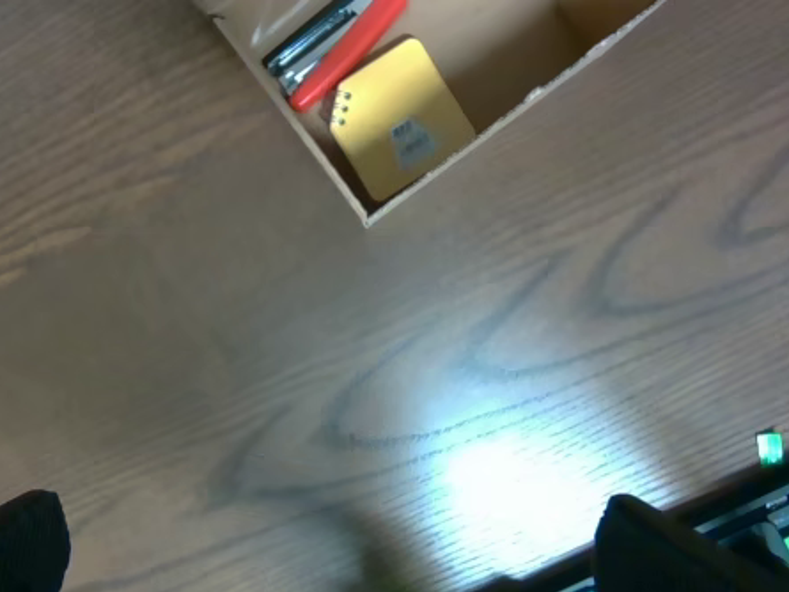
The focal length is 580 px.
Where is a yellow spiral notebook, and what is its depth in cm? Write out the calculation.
Pixel: (401, 126)
Edge pixels: (362, 68), (428, 168)
Size in pixels = sqrt((428 - 362)^2 + (168 - 68)^2) = 120 px
Real size: about 7.9 cm
Distance from the camera = focal length * real size / size in pixels = 580 * 7.9 / 120 = 38.2 cm
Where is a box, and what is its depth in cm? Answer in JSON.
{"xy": [507, 45], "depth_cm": 38.0}
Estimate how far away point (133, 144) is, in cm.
40.8
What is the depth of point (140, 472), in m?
0.439
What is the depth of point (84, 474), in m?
0.443
